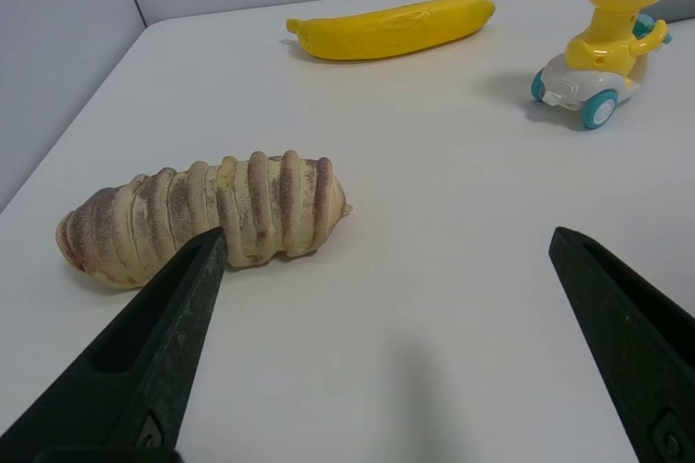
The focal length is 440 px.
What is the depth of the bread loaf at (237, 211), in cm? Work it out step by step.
Actual span ≈ 15.2 cm
Edges: (57, 244), (343, 192)
Span in pixels = √((343 - 57)² + (244 - 192)²) = 291 px
Depth = focal length · actual span / span in pixels = 440 · 15.2 / 291 = 23.0 cm
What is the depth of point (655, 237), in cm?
22.9
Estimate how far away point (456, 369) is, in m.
0.189
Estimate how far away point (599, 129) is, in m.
0.301
